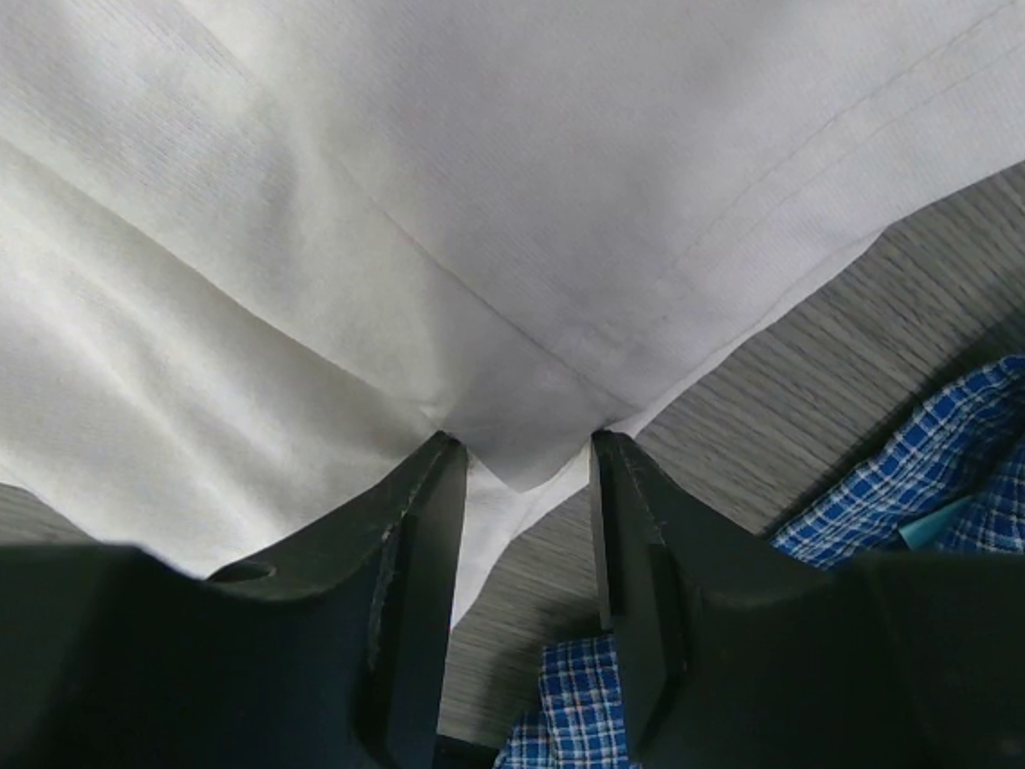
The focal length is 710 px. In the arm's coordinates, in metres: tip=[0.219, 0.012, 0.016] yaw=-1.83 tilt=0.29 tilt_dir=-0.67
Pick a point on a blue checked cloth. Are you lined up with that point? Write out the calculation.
Blue checked cloth: at (1004, 431)
Where the gripper would land: (528, 444)
Gap right in the picture ≈ 0.110 m
Gap up in the picture ≈ -0.005 m
Picture right, in the arm's axes = (cos(yaw), sin(yaw)) = (cos(-1.83), sin(-1.83)) = (-0.256, -0.967)
Picture up, in the arm's axes = (-sin(yaw), cos(yaw)) = (0.967, -0.256)
Move = gap right × picture right + gap up × picture up = 0.110 × (-0.256, -0.967) + (-0.005) × (0.967, -0.256) = (-0.033, -0.105) m
Target = tip + move = (0.219, 0.012) + (-0.033, -0.105) = (0.186, -0.093) m
Distance to move = √((-0.033)² + (-0.105)²) = 0.110 m
Lined up (within 0.02 m)? 0.110 ≥ 0.02, so no
